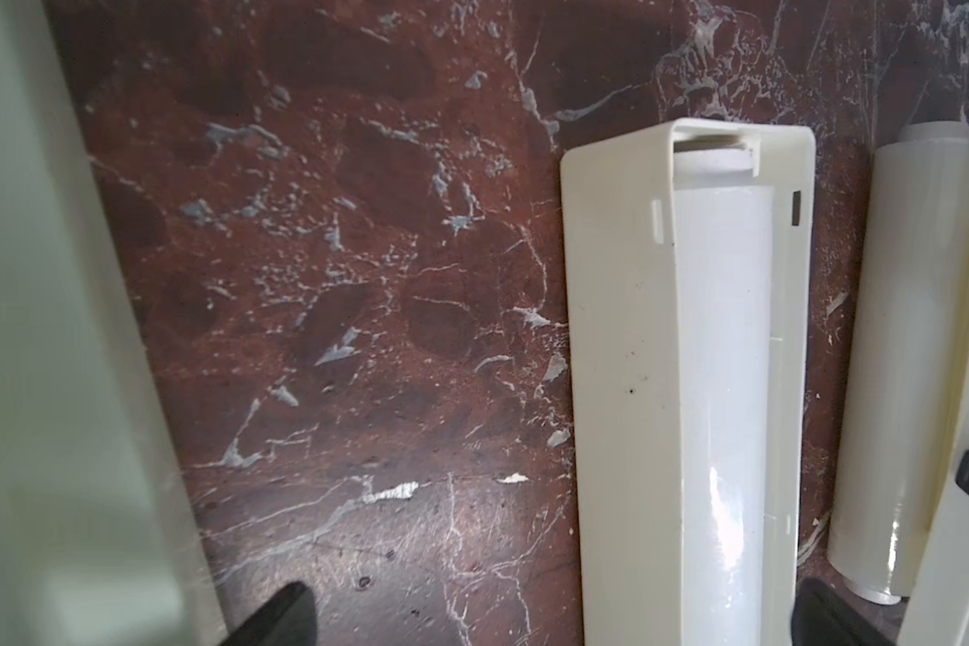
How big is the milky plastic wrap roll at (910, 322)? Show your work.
True size ≈ 32.2 cm
Opposite edges: (870, 600), (940, 122)
Size in pixels = √((940 - 870)² + (600 - 122)²) = 483 px
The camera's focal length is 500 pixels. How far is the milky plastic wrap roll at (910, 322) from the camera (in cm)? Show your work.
Depth = focal length · true size / size in pixels = 500 · 32.2 / 483 = 33.3 cm
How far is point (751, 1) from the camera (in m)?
0.274
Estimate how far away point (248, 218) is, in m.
0.151
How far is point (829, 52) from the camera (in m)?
0.326
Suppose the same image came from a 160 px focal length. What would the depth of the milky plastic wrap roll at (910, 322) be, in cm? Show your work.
Depth = focal length · true size / size in pixels = 160 · 32.2 / 483 = 10.7 cm
